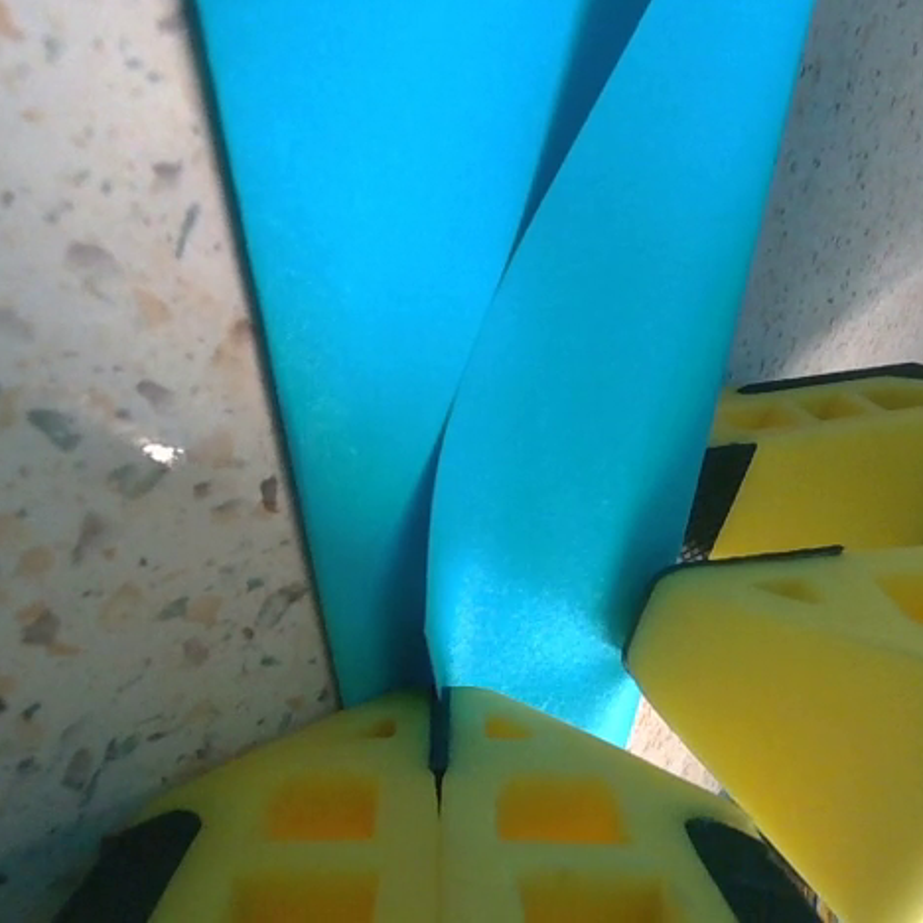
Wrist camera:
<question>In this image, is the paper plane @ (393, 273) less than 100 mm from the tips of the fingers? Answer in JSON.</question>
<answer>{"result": true}</answer>
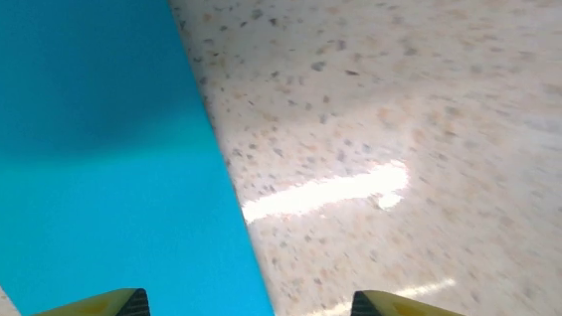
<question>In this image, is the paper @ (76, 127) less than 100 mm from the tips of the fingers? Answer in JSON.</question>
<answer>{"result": true}</answer>
